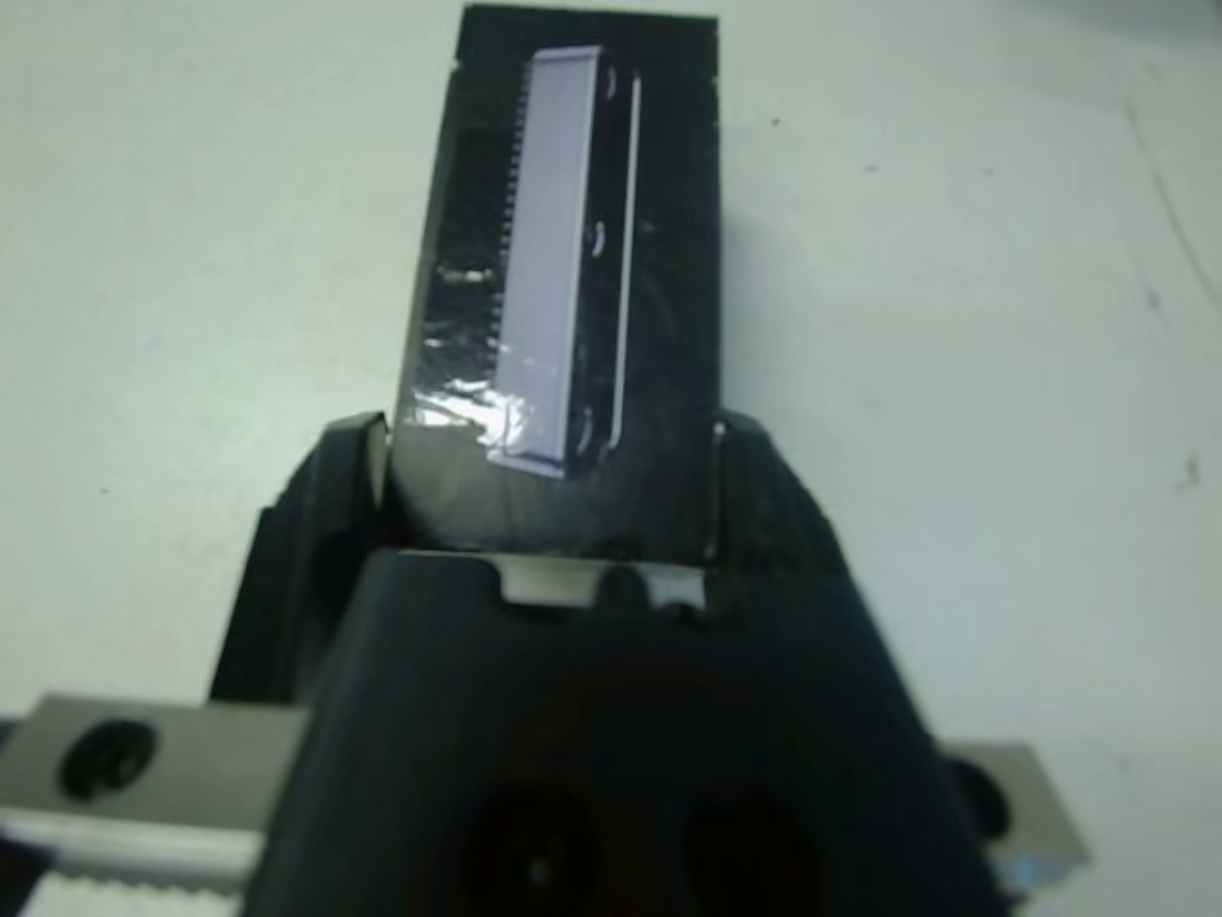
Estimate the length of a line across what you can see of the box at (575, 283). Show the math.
Real size ≈ 5.7 cm
Endpoints: (418, 275), (719, 292)
Size in pixels = √((719 − 418)² + (292 − 275)²) = 301 px
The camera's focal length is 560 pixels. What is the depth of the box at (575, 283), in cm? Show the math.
Distance = focal length × real size / size in pixels = 560 × 5.7 / 301 = 10.6 cm
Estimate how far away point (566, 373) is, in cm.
10.0
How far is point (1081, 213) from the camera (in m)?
0.185
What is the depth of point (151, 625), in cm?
12.9
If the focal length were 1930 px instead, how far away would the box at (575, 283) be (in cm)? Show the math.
Distance = focal length × real size / size in pixels = 1930 × 5.7 / 301 = 36.5 cm
